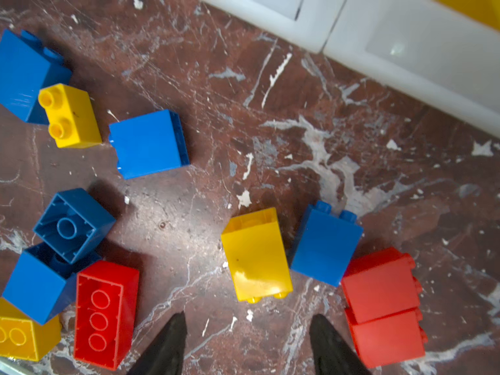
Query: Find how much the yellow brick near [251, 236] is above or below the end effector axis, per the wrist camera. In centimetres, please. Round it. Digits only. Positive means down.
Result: -2
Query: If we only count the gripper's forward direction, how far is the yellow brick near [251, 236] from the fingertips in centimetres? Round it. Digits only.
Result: 3
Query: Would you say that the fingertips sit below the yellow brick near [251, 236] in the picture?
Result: yes
